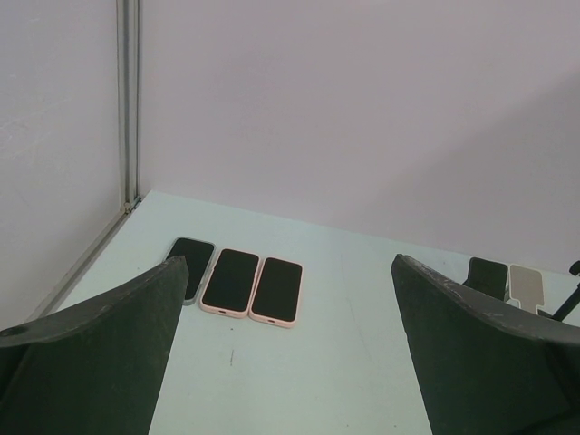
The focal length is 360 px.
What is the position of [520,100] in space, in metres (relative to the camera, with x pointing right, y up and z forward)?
(0.426, 0.225, 0.656)

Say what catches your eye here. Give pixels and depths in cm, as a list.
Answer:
- dark slab (488,276): 59.4 cm

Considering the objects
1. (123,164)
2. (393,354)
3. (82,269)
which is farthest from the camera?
(123,164)

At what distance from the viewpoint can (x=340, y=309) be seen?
0.600 metres

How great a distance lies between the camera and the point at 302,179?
0.753m

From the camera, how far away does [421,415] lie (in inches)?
18.36

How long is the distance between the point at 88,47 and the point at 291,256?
0.478m

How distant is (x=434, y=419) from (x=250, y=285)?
493 mm

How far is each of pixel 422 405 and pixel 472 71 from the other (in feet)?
1.842

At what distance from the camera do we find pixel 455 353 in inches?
3.67

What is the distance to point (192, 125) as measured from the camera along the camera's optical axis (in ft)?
2.276

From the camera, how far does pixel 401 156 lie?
72.1cm

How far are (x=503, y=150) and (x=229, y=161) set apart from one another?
1.830 feet

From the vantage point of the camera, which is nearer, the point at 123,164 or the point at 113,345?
the point at 113,345

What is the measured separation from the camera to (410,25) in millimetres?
593

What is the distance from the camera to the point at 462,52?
2.013 ft

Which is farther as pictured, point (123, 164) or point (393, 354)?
point (123, 164)

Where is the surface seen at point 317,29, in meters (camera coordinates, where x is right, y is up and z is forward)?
(0.042, 0.324, 0.597)
